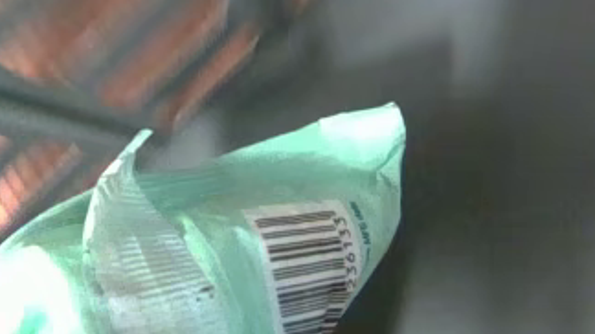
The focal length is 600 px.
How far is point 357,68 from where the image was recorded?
0.14 m

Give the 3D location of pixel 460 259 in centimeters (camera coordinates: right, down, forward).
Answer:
(3.6, 2.1, 13.7)

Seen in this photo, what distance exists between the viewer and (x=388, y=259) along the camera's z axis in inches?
5.48

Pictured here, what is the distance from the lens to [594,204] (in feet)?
0.44

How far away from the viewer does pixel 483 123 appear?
135mm

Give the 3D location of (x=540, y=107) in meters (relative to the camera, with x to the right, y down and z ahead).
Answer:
(0.052, -0.013, 0.134)

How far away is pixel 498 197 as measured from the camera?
0.14 m

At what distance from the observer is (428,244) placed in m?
0.14

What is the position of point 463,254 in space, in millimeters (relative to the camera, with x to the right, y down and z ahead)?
(36, 19, 137)

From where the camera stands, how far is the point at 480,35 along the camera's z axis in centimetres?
13.5

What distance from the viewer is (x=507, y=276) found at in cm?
13.5

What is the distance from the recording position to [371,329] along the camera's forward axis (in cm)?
13.9
